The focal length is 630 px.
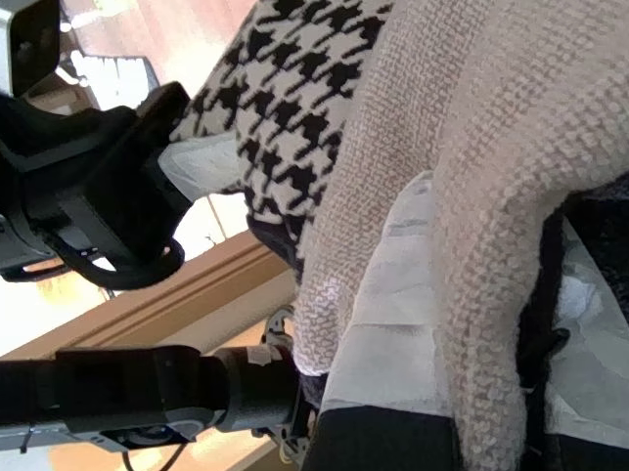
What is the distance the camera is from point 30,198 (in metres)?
0.35

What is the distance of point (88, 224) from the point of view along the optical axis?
34.1cm

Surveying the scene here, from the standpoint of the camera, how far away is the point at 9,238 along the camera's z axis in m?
0.37

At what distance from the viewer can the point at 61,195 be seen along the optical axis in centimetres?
33.8

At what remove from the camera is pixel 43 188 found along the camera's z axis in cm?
34.9

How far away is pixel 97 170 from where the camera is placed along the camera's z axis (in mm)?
331

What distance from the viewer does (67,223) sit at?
0.35 meters

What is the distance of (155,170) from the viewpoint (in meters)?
0.34
